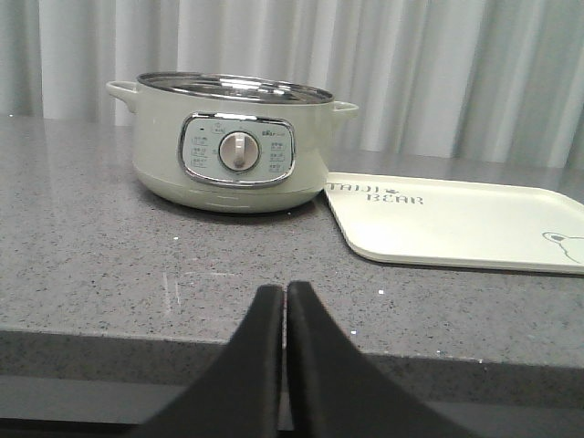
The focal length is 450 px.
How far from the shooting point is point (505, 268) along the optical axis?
17.29 inches

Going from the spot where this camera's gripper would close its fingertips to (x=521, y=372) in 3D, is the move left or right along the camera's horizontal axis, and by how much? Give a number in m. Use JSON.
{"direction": "right", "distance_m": 0.165}

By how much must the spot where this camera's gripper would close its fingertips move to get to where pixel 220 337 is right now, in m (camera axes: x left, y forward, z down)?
(0.041, 0.185, 0.062)

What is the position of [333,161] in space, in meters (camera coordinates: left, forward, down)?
(-0.091, 0.793, -0.068)

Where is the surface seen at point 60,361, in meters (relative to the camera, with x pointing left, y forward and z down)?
(0.146, 0.302, 0.106)

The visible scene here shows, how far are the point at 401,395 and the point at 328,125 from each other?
0.46 metres

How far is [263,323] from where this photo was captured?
9.4cm

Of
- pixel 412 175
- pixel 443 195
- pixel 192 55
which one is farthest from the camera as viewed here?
pixel 192 55

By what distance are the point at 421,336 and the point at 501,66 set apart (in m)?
0.74

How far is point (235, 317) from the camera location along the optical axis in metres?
0.33

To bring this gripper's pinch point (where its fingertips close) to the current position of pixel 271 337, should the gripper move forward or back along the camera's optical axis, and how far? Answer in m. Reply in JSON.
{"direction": "back", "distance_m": 0.032}

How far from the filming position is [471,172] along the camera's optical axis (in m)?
0.82

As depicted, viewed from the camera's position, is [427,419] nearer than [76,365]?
Yes

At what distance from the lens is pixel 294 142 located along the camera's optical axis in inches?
18.36

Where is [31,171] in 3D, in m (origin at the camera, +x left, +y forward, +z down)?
(0.318, 0.581, -0.038)

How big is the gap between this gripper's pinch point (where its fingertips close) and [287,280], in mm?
265

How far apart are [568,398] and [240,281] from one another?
254 millimetres

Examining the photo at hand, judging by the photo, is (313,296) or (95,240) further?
(95,240)

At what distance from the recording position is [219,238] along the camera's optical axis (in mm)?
445

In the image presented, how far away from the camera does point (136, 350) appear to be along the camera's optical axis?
0.30 m

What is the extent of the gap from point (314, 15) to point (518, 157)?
513 mm

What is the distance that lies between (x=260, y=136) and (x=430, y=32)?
1.911 ft

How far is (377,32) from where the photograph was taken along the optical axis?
0.86 m

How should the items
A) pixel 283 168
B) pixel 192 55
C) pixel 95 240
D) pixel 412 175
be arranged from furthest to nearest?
pixel 192 55
pixel 412 175
pixel 283 168
pixel 95 240

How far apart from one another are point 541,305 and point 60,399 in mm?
384

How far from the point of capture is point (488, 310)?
1.221 ft

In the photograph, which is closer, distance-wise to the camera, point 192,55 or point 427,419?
point 427,419
